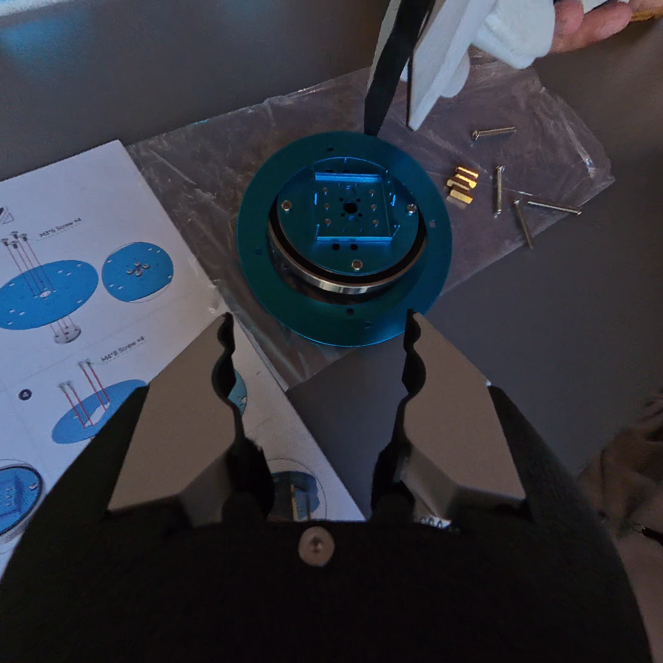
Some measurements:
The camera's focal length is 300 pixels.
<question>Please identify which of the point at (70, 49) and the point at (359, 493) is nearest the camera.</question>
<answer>the point at (359, 493)</answer>
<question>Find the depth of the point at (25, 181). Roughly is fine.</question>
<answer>approximately 16 centimeters</answer>
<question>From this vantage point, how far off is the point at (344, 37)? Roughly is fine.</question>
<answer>approximately 24 centimeters</answer>
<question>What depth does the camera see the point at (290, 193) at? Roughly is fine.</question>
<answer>approximately 16 centimeters</answer>
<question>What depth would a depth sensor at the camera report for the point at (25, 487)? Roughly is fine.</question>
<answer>approximately 13 centimeters</answer>
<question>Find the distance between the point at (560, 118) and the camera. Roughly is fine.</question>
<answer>approximately 25 centimeters</answer>
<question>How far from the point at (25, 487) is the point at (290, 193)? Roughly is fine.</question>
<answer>approximately 19 centimeters</answer>
